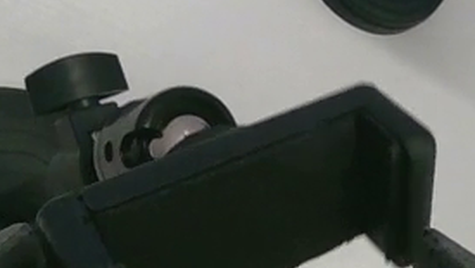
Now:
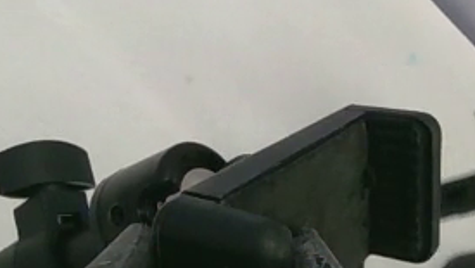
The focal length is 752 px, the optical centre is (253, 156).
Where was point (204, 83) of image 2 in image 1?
out of view
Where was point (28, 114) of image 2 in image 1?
out of view
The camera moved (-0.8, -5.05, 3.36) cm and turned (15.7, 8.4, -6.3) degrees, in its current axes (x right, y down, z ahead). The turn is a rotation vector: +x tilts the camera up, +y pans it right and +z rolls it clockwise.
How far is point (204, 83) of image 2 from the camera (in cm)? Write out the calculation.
Match in image 1: out of view, so can't triangulate
Estimated depth ≈ 45.3 cm
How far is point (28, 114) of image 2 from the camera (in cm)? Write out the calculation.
Match in image 1: out of view, so can't triangulate
Estimated depth ≈ 37.4 cm
